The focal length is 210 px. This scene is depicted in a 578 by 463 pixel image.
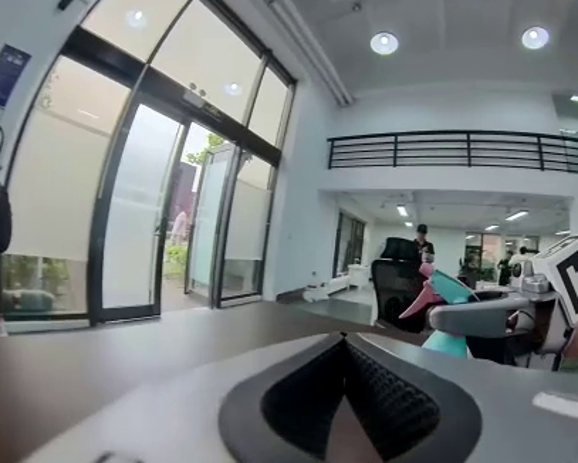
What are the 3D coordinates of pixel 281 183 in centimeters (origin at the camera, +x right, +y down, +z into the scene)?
(-13.6, -81.8, 372.8)

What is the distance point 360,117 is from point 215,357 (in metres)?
5.097

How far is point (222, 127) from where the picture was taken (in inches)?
109.68

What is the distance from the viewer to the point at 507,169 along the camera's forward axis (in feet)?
8.147

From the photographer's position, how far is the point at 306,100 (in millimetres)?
3819

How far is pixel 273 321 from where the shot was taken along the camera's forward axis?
79.3cm

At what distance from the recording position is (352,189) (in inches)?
164.56

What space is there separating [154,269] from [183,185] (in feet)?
3.744

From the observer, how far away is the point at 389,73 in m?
3.766

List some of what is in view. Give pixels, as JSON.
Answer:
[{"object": "bottle", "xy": [450, 290]}]

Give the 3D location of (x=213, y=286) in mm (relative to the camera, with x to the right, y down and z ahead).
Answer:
(-1033, 729, 2930)

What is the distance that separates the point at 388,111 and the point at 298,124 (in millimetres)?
2038

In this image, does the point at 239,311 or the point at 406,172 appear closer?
the point at 239,311

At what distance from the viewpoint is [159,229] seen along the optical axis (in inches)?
92.66

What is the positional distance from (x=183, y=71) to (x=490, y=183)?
16.179 ft

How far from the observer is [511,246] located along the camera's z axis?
3.928 metres

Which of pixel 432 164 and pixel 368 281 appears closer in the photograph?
pixel 432 164

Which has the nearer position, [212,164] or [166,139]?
[166,139]
